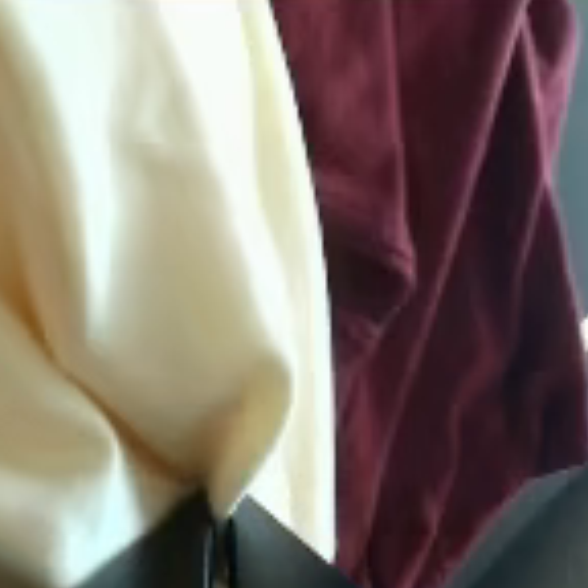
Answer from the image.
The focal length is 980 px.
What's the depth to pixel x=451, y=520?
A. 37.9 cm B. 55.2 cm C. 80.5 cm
A
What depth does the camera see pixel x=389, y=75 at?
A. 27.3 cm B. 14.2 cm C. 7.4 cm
A
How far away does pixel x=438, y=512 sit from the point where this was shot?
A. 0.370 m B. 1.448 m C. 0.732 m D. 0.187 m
A
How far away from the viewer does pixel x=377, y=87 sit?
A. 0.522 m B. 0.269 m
B
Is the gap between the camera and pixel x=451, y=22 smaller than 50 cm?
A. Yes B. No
A
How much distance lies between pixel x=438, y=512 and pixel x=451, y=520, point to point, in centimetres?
1.2 cm
